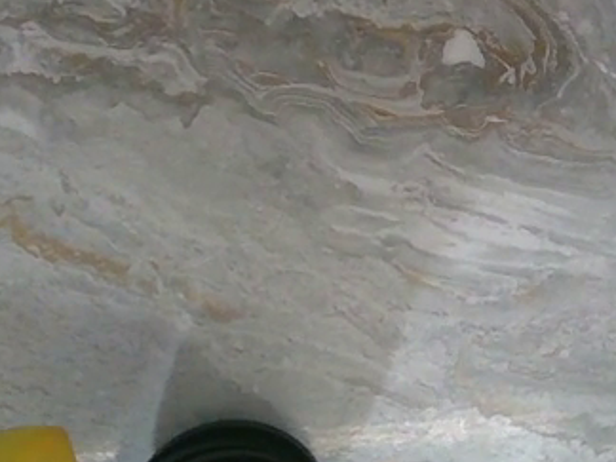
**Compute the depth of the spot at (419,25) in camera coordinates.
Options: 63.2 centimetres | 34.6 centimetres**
34.6 centimetres

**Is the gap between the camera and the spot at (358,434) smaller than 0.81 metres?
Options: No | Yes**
Yes

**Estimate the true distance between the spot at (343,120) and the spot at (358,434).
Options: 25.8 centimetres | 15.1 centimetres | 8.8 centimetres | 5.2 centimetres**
15.1 centimetres

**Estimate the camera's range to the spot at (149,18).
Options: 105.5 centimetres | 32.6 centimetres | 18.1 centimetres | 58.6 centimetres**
32.6 centimetres

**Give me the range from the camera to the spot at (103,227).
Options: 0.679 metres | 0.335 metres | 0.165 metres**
0.335 metres

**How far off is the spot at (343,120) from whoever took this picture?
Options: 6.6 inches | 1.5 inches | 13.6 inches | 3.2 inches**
13.6 inches

